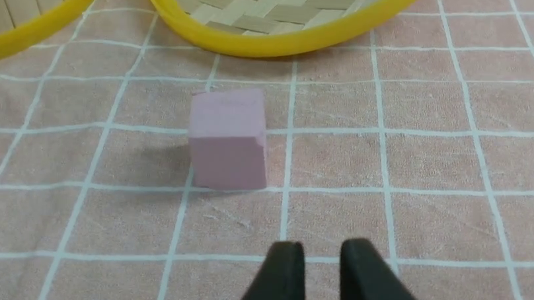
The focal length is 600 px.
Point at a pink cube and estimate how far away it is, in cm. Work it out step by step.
Pixel: (228, 112)
Endpoints: (225, 91), (229, 189)
Size in pixels = sqrt((229 - 225)^2 + (189 - 91)^2) = 98 px
Physical size ≈ 4.8 cm
Distance = focal length * physical size / size in pixels = 600 * 4.8 / 98 = 29.4 cm
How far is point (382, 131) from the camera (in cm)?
32.5
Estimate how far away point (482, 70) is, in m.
0.363
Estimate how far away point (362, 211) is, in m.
0.285
